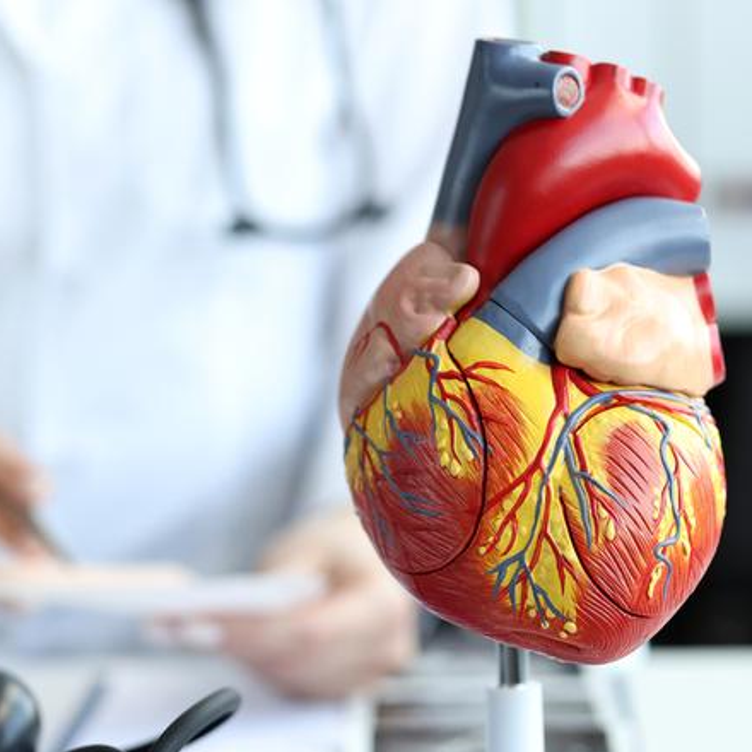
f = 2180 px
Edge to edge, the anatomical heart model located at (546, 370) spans nine centimetres.
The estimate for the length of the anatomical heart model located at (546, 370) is fourteen centimetres.
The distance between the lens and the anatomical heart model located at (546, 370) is fifty-one centimetres.
